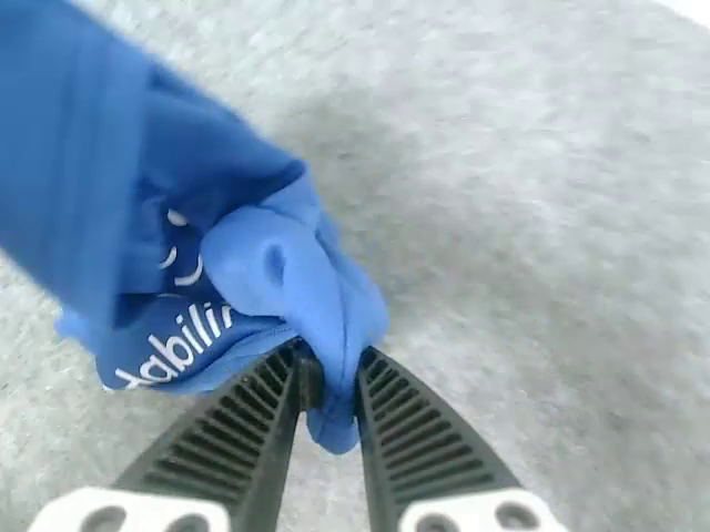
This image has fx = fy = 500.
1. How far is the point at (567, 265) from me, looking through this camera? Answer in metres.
0.302 metres
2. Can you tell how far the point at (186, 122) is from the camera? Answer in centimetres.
13.0 centimetres
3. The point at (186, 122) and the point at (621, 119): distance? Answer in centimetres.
28.7 centimetres
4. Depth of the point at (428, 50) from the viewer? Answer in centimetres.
32.1 centimetres
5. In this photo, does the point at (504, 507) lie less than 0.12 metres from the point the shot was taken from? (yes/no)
yes
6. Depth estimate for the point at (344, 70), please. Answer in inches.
12.4 inches
